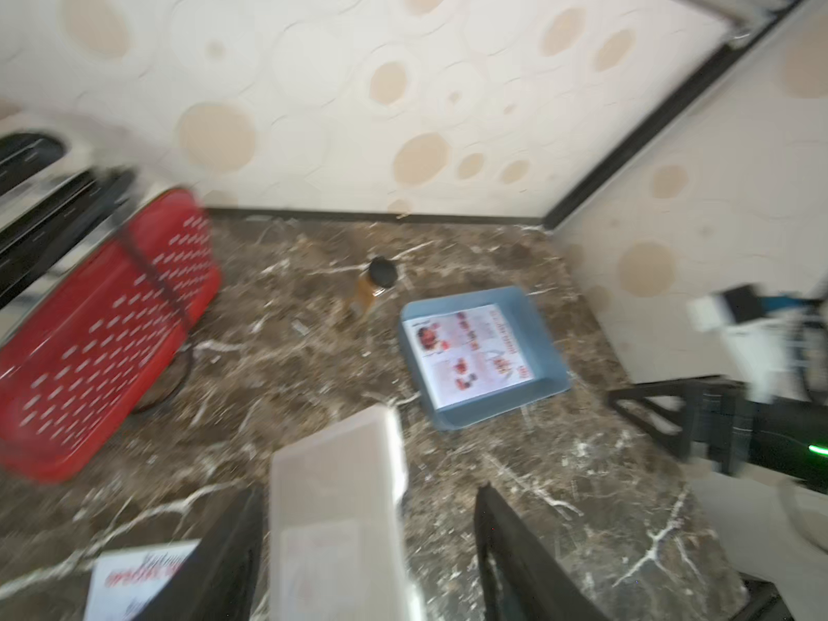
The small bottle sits 14.7 in from the gripper's fingertips.
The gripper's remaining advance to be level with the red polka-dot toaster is 5.6 in.
